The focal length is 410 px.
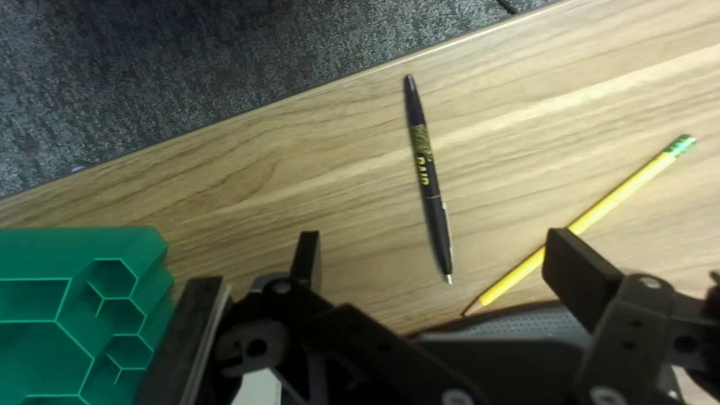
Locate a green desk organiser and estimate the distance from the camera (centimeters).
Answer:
(82, 253), 23.4 centimeters

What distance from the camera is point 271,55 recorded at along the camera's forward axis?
972 millimetres

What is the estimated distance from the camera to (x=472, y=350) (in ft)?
0.30

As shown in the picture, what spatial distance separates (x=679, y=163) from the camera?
248 mm

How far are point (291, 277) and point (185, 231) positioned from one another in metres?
0.17

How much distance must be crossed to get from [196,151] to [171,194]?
0.03 metres

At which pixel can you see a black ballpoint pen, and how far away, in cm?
(427, 179), 24.5 cm

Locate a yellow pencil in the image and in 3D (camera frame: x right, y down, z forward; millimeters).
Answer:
(607,201), at (151, -1, 252)

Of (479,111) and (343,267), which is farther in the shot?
(343,267)

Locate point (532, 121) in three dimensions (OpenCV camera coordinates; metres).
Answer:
(0.100, -0.048, 0.239)

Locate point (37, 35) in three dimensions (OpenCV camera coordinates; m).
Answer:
(-0.731, -0.381, 0.937)

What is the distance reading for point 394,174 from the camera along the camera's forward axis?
0.825 ft

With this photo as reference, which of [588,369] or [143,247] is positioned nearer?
[588,369]

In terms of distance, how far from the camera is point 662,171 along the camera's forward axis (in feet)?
0.82

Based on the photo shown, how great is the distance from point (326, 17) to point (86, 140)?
66.9 centimetres

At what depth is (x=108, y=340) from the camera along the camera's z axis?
23.9 centimetres

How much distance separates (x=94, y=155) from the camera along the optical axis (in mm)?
1048

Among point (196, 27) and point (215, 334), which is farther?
point (196, 27)

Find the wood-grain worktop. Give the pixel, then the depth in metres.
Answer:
(242, 191), 0.258 metres

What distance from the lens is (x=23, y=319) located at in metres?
0.21

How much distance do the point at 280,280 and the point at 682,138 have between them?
0.823ft
